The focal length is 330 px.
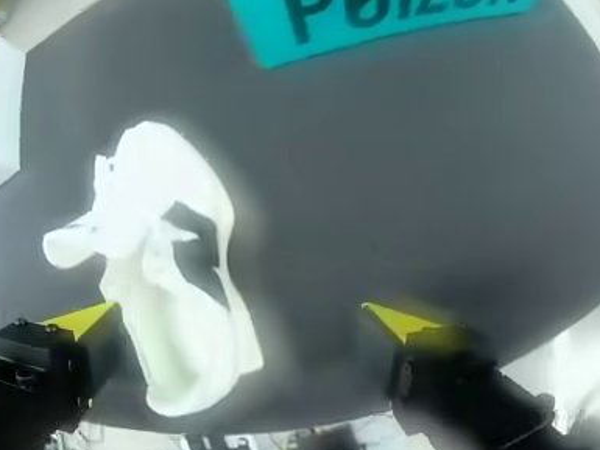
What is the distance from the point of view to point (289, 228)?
32.1cm

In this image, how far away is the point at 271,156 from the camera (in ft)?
1.088

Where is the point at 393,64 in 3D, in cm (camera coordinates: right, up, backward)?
(11.0, 17.3, -32.5)

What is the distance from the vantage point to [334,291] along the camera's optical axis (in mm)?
308

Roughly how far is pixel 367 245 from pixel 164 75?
12.64 inches

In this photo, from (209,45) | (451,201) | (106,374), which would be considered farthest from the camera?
(209,45)

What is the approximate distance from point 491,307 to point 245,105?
339mm

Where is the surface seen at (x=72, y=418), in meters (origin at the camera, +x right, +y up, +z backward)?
(-0.057, -0.055, -0.062)

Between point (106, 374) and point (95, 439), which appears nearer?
point (106, 374)

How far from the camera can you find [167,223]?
25.5cm

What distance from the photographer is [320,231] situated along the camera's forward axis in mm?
316

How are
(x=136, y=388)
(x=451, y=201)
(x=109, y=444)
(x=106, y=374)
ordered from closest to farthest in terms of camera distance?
(x=106, y=374) → (x=451, y=201) → (x=136, y=388) → (x=109, y=444)

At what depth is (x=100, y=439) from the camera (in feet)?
3.602

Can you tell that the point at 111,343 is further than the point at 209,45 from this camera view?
No

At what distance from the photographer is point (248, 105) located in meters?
0.342

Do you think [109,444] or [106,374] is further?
[109,444]

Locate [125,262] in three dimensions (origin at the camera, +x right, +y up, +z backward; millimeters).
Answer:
(-129, -31, -222)

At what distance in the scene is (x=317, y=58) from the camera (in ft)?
1.110

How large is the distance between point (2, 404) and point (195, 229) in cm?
24.1

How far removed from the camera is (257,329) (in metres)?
0.313

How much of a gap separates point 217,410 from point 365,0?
449mm

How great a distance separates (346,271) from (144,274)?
180 millimetres

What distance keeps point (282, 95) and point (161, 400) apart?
1.041 ft
